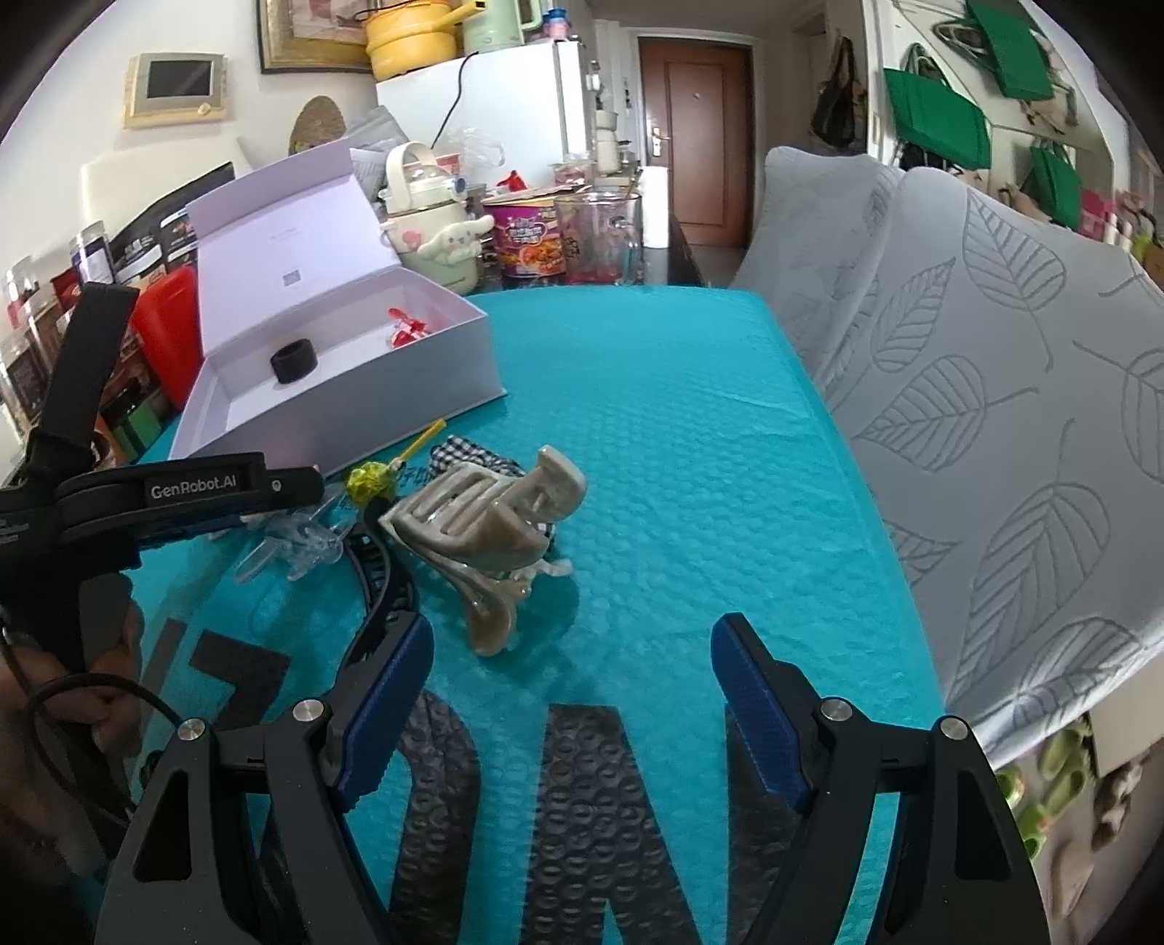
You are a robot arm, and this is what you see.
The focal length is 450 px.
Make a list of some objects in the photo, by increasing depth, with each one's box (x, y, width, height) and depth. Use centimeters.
beige plastic hair clip: [380, 446, 206, 210]; 13.9 cm
clear plastic hair claw: [234, 483, 122, 101]; 17.9 cm
yellow wrapped lollipop: [346, 419, 100, 88]; 20.2 cm
black and white checkered scrunchie: [429, 435, 125, 112]; 22.1 cm
black tape roll: [270, 339, 48, 45]; 33.7 cm
clear glass pitcher: [554, 189, 88, 96]; 35.8 cm
white cardboard box: [170, 141, 335, 334]; 36.0 cm
white cartoon kettle: [380, 141, 113, 154]; 38.0 cm

